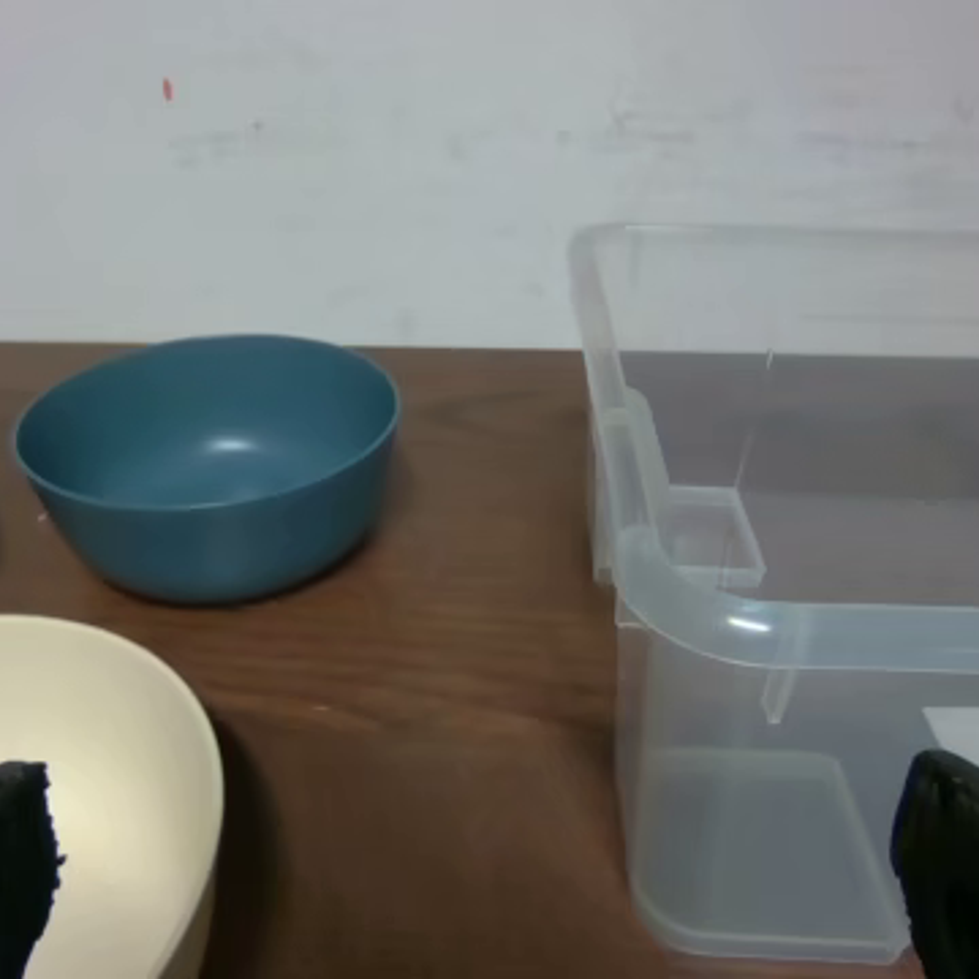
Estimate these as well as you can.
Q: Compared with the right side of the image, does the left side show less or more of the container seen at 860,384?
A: Less
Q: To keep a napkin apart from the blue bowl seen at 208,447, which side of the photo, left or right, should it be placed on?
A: Right
